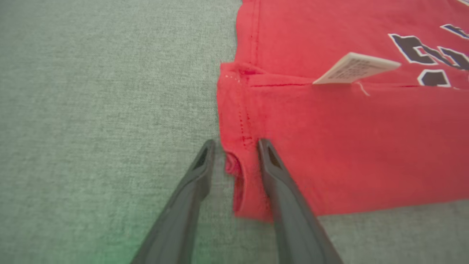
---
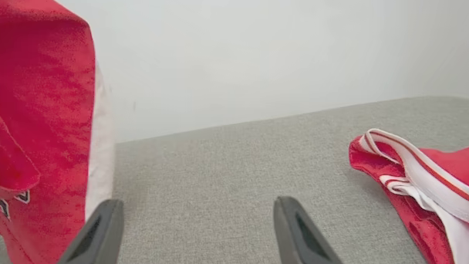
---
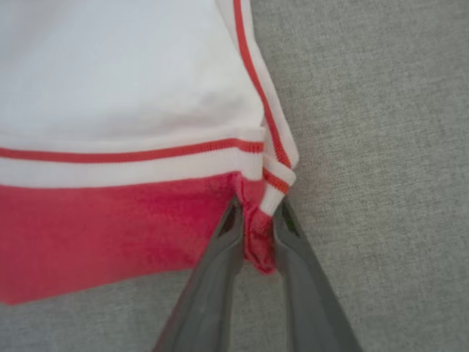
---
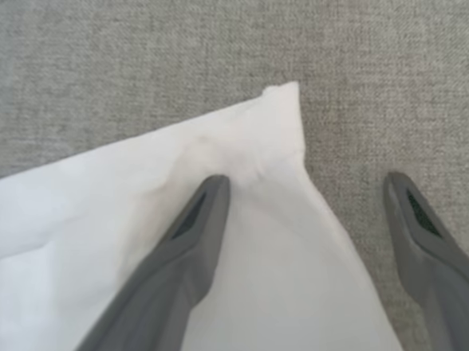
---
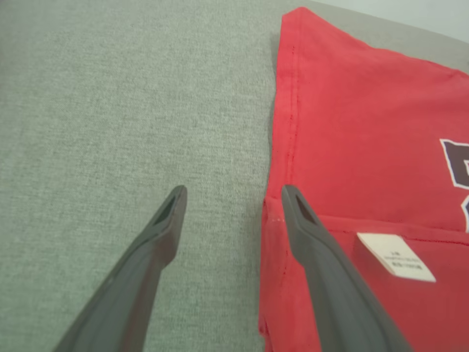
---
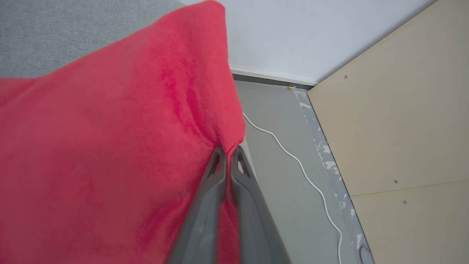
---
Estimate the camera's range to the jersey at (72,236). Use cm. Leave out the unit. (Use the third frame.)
10.9

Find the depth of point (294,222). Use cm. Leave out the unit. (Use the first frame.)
6.3

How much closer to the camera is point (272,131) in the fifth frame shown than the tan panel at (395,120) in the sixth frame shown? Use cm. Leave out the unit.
40.0

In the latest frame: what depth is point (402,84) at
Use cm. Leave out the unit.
54.6

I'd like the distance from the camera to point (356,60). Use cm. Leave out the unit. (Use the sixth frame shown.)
64.2

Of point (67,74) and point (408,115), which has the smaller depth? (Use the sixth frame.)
point (67,74)

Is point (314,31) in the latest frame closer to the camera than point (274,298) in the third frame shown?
nope

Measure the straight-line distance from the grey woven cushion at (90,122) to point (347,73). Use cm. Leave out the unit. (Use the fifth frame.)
20.6

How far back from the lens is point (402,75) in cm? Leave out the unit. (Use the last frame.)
54.4

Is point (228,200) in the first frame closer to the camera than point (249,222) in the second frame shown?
yep

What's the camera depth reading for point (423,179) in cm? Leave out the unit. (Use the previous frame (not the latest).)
17.2

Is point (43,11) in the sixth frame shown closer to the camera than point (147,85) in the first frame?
nope

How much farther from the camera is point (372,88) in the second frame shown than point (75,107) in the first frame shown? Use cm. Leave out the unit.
57.2

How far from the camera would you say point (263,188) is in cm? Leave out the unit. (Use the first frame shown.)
8.9

